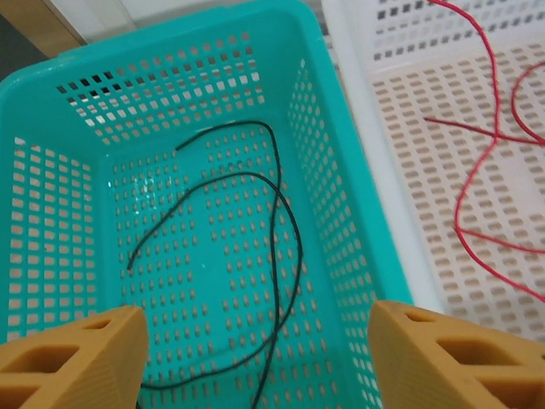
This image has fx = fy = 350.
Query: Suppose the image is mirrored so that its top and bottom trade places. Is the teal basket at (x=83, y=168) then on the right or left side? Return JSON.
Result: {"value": "left"}
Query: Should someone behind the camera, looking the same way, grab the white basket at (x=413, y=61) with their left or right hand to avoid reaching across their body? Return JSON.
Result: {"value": "right"}
